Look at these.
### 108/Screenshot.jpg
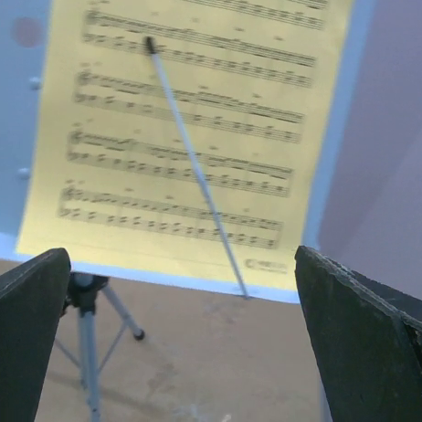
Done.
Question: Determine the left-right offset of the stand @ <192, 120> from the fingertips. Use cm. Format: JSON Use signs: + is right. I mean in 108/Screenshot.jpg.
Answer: {"right_cm": 0.8}

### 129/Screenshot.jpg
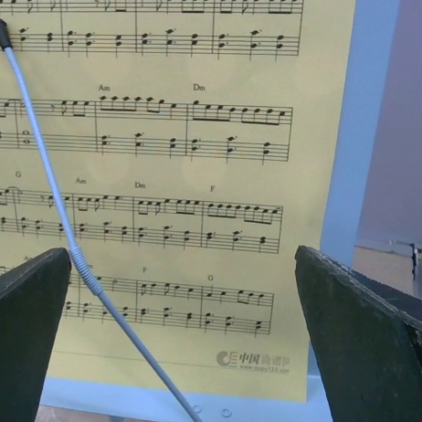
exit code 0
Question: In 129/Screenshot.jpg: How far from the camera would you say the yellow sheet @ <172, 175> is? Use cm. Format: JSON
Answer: {"answer_cm": 17.3}

